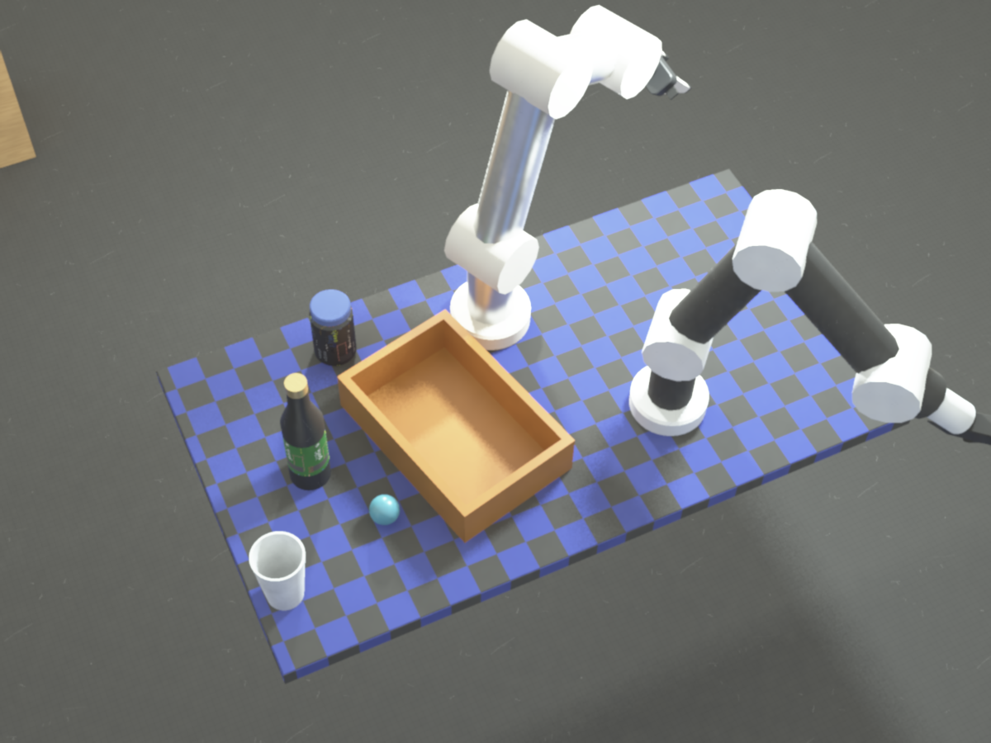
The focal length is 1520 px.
Could you estimate how far the ball at (x=384, y=509) is from the camera (meters)?
2.13 meters from the camera.
Could you estimate how far the jar at (x=332, y=328) is from the camera (meters)?
2.24 meters from the camera.
Could you estimate how far point (x=970, y=584) is from the camera (meters)?
2.84 meters from the camera.
Could you estimate how far the bottle at (x=304, y=437) is from the camera (meters)?
2.08 meters from the camera.
Could you estimate how far the cup at (x=278, y=564) is from the camera (meters)?
2.08 meters from the camera.
Could you estimate how far point (x=503, y=164) is from the camera (meters)?
2.11 meters from the camera.
Work out how far the ball at (x=384, y=509) is from the cup at (x=278, y=564). Report lengths in meters.
Just about 0.17 meters.
If you measured from the camera, would point (x=503, y=133) or point (x=551, y=579) be closer?
Pretty sure it's point (x=503, y=133).
